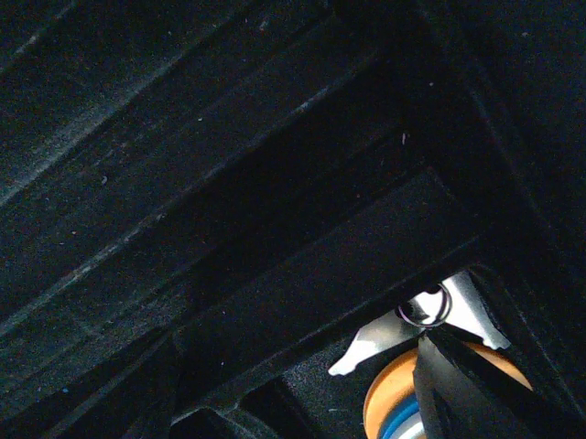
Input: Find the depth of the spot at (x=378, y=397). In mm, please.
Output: 103
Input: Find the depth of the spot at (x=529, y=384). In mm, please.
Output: 103
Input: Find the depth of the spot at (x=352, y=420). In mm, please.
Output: 110
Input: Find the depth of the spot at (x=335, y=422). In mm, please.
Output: 111
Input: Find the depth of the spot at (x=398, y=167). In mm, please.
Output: 92
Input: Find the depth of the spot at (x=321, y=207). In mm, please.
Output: 95
